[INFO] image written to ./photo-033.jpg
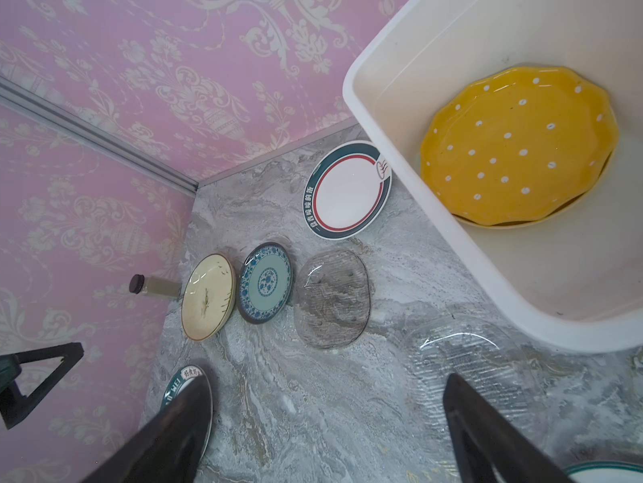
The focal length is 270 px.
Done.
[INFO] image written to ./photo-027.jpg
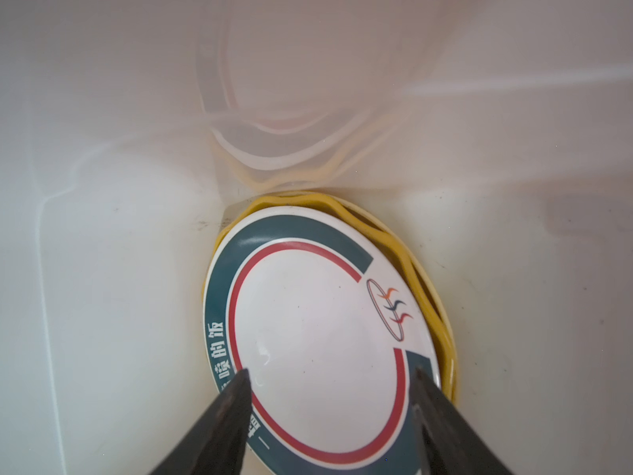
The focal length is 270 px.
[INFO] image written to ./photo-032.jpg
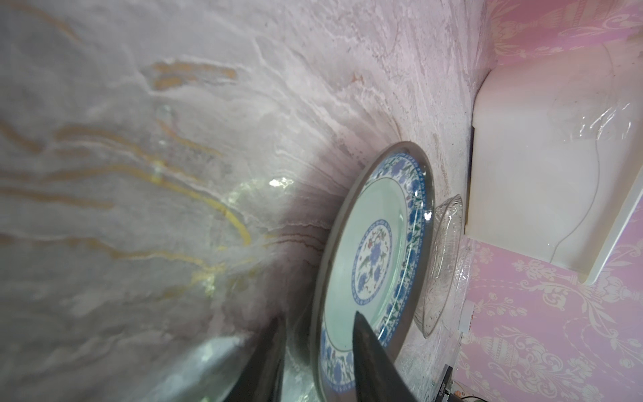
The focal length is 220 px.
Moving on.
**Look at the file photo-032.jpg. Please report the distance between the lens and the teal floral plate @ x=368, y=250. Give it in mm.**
144

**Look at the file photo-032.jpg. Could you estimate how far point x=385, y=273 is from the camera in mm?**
170

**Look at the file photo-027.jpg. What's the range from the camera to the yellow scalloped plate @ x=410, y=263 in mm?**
141

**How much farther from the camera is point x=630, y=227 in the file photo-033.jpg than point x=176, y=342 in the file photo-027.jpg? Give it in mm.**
47

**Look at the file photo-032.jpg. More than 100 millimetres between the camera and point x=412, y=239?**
Yes.

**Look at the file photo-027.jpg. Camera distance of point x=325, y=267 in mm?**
163

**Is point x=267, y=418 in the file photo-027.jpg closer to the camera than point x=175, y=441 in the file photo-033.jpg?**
No.

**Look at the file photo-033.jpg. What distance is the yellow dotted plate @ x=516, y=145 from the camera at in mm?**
320

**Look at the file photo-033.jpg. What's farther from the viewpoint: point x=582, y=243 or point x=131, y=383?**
point x=131, y=383

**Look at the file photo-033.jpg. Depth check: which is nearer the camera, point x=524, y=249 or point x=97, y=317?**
point x=524, y=249

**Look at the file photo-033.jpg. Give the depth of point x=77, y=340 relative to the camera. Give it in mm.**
643

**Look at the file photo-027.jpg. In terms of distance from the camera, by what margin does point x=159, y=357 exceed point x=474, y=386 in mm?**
49

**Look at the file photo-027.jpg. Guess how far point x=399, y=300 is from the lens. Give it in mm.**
137

